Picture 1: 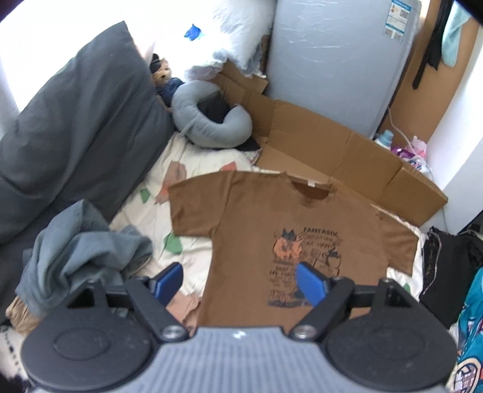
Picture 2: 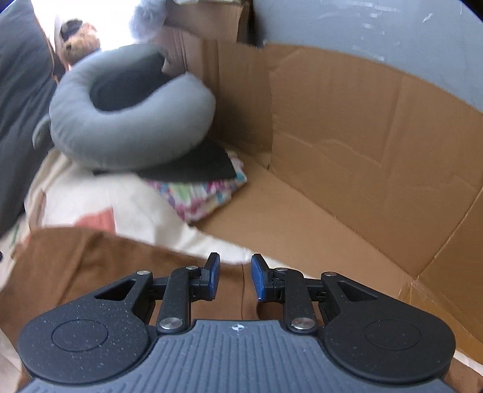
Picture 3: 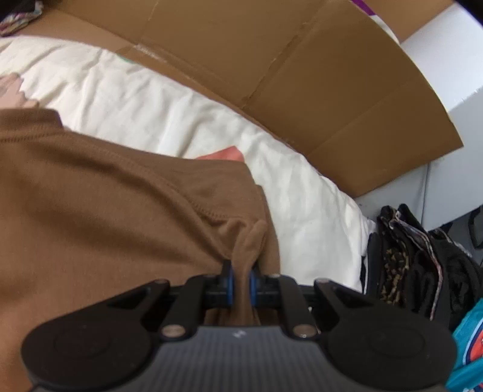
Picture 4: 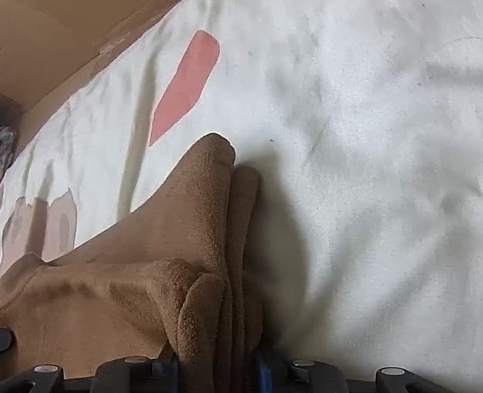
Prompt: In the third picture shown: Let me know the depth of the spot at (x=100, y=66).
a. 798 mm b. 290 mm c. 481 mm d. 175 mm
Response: d

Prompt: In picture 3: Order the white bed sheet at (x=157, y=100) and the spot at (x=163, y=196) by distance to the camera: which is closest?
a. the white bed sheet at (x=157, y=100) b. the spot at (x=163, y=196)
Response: b

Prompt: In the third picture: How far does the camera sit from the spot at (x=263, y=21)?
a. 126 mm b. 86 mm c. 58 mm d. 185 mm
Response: d

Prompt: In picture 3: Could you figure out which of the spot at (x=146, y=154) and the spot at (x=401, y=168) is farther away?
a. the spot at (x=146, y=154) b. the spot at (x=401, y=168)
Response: b

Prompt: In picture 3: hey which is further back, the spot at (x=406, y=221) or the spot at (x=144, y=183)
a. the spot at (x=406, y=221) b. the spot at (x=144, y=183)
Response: a

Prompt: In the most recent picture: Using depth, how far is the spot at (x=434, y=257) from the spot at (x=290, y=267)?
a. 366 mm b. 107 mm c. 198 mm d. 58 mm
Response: d

